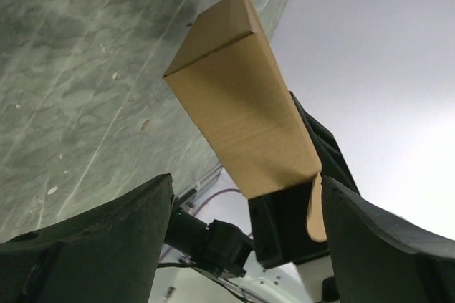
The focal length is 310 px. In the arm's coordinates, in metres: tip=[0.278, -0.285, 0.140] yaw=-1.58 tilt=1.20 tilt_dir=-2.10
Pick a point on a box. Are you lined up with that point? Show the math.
Box: pixel (222, 74)
Spot straight below the gripper: (23, 78)
Offset right in the image ≈ 0.041 m
Offset up in the image ≈ 0.010 m
Image right, in the arm's axes = (cos(yaw), sin(yaw)) = (cos(-1.58), sin(-1.58)) = (-0.009, -1.000)
Image up, in the arm's axes = (-sin(yaw), cos(yaw)) = (1.000, -0.009)
Move = offset right · image right + offset up · image up = 0.041 · (-0.009, -1.000) + 0.010 · (1.000, -0.009) = (0.010, -0.041) m
Target = tip + move = (0.278, -0.285) + (0.010, -0.041) = (0.288, -0.326) m
Distance to move = √(0.010² + (-0.041)²) = 0.042 m
Lined up (within 0.02 m)? 0.042 ≥ 0.02, so no
